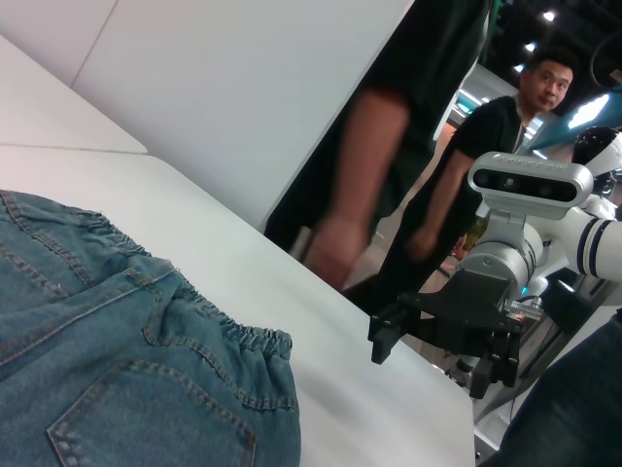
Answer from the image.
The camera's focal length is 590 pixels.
foreground pick, pixel 229,134 vs the waist at 224,336 ... waist at 224,336
foreground pick, pixel 124,309 vs pixel 49,409 ... pixel 49,409
pixel 185,186 observed depth (cm) ... 80.8
pixel 298,27 camera depth (cm) ... 81.9
